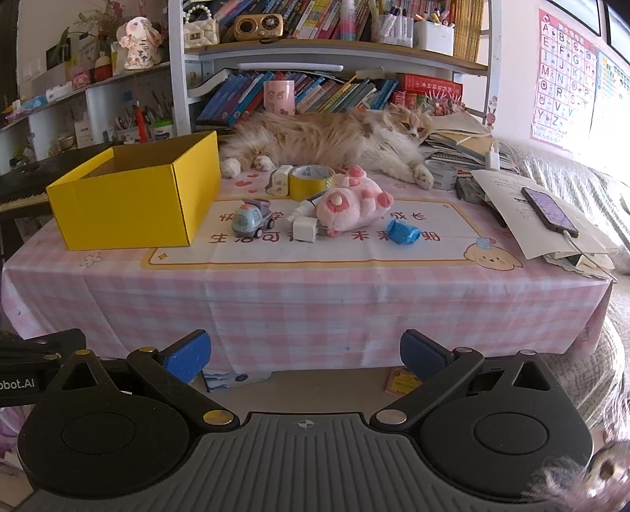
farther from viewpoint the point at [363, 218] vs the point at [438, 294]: The point at [363, 218].
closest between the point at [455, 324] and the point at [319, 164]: The point at [455, 324].
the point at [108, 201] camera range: 32.2 cm.
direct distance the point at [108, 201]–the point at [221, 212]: 18.5 cm.
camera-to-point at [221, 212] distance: 45.5 cm.
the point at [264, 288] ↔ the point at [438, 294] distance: 20.3 cm.
